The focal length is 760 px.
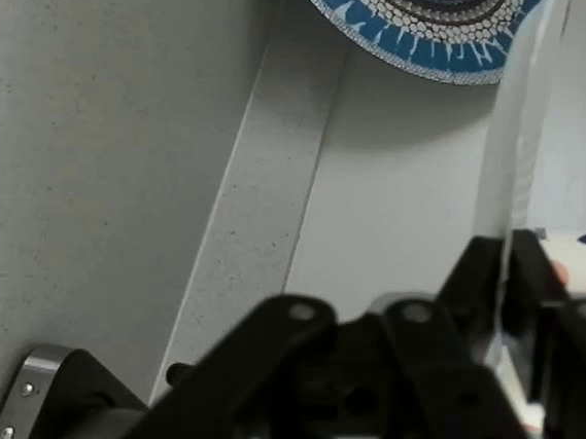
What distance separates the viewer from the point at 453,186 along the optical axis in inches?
33.81

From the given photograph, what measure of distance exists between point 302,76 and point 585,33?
366mm

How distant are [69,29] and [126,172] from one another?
14.8 centimetres

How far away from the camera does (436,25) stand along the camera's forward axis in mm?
870

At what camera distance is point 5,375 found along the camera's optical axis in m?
0.53

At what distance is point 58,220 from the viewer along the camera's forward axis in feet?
1.84

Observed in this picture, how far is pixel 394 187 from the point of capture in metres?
0.87

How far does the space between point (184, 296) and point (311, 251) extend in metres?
0.15

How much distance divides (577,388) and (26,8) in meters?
0.46

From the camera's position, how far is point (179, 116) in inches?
29.10

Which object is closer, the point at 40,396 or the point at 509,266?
the point at 509,266

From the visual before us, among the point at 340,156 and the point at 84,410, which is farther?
the point at 340,156

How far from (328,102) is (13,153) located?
0.48 meters

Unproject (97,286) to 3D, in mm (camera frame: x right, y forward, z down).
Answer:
(-159, 635, 54)

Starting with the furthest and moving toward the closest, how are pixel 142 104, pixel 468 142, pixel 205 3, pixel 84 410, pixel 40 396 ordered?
pixel 468 142 → pixel 205 3 → pixel 142 104 → pixel 84 410 → pixel 40 396

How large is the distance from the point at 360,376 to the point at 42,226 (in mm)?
461

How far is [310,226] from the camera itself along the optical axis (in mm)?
861

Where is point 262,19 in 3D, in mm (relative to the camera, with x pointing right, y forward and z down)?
(-37, 926, -247)

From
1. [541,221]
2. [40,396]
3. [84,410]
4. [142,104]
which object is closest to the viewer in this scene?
[40,396]

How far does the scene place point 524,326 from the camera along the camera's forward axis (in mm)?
142

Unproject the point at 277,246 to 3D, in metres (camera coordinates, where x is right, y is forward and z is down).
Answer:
(-0.016, 0.841, 0.029)

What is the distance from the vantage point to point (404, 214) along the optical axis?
852 mm

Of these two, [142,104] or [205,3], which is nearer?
[142,104]
